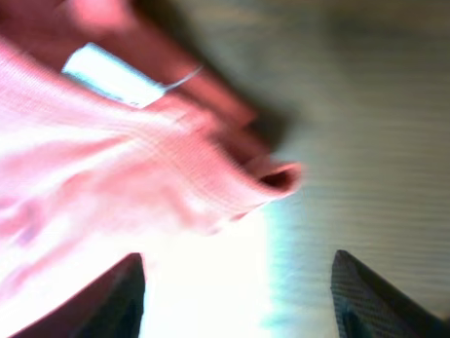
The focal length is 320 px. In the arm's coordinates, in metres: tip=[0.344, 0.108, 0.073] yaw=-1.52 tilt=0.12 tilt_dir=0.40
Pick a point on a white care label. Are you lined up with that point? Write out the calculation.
White care label: pixel (94, 68)
Where the gripper would land: (241, 188)
Error right in the picture ≈ -0.069 m
Error up in the picture ≈ 0.058 m
Picture right, in the arm's axes = (cos(yaw), sin(yaw)) = (cos(-1.52), sin(-1.52)) = (0.051, -0.999)
Picture up, in the arm's axes = (-sin(yaw), cos(yaw)) = (0.999, 0.051)
Move = error right × picture right + error up × picture up = -0.069 × (0.051, -0.999) + 0.058 × (0.999, 0.051) = (0.054, 0.072) m
Goal = tip + move = (0.344, 0.108) + (0.054, 0.072) = (0.398, 0.180) m
Distance to move = √(0.054² + 0.072²) = 0.090 m
Lined up (within 0.02 m)? 0.090 ≥ 0.02, so no
